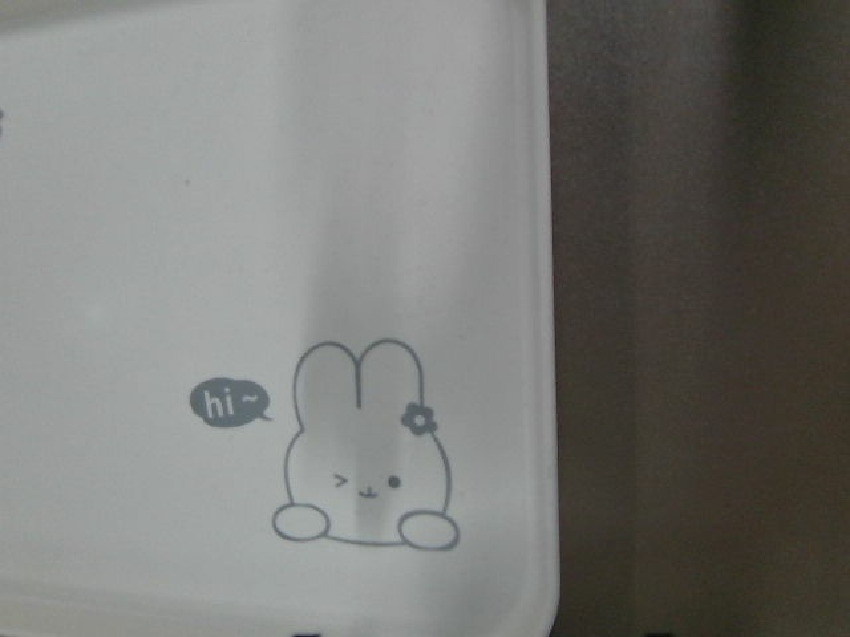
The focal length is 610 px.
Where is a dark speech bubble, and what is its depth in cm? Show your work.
Position in the image: (222, 401)
Edge pixels: (230, 378), (230, 426)
Size in the image = 426 - 378 = 48 px
Actual size: about 1.5 cm
Distance = focal length * actual size / size in the image = 610 * 1.5 / 48 = 19.1 cm
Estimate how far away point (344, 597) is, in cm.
18.9
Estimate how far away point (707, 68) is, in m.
0.160
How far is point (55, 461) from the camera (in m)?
0.217
